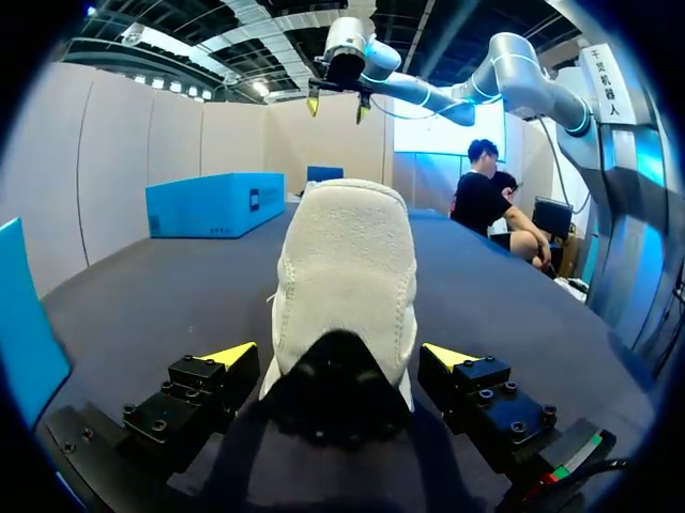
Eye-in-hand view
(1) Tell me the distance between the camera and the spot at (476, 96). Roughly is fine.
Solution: 0.48 m
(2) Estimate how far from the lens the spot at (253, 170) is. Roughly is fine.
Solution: 2.48 m
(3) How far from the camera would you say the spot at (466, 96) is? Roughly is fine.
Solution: 0.52 m
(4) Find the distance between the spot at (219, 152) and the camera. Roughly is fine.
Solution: 2.12 m
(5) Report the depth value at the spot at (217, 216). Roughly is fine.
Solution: 0.43 m
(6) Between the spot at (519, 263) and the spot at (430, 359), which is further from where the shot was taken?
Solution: The spot at (519, 263)
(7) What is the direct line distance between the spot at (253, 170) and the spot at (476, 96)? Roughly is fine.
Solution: 2.57 m
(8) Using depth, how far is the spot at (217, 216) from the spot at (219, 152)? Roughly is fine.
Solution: 2.34 m
